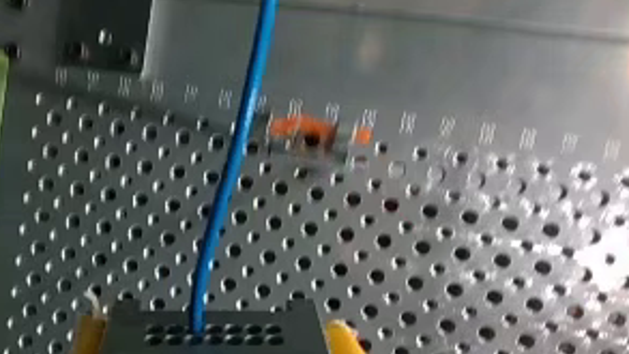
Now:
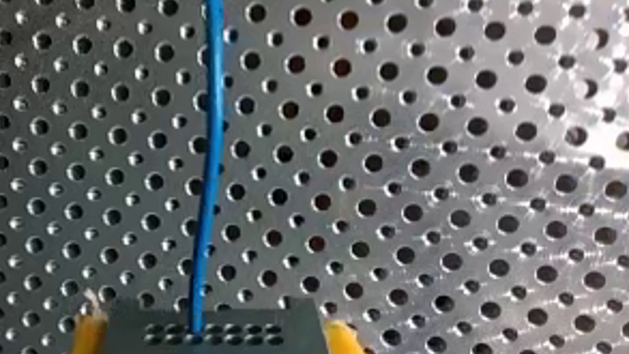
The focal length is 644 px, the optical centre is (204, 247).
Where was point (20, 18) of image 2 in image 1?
[114, 247]
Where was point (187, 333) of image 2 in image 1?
on the gripper
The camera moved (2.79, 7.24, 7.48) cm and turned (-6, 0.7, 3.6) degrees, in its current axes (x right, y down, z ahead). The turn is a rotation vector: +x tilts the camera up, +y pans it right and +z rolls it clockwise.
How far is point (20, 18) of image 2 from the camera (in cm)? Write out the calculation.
In image 1: (114, 247)
Lens distortion: small
Without the rotation = (114, 247) rotated by (6, -0.7, -3.6) degrees = (104, 185)
Shift in y = 185 - 18 = 167 px
Pixels from centre = 185 - 247 = -62 px
Depth = (focal length * move down - pixels from centre * move ahead) / shift = (644 * 7.24 - (-62) * 7.48) / 167 = (4662.56 - (-463.76)) / 167 = 5126.32 / 167 = 30.7 cm
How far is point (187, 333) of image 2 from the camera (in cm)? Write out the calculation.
In image 1: it moves with the camera, so can't triangulate
Estimated depth: about 11.6 cm
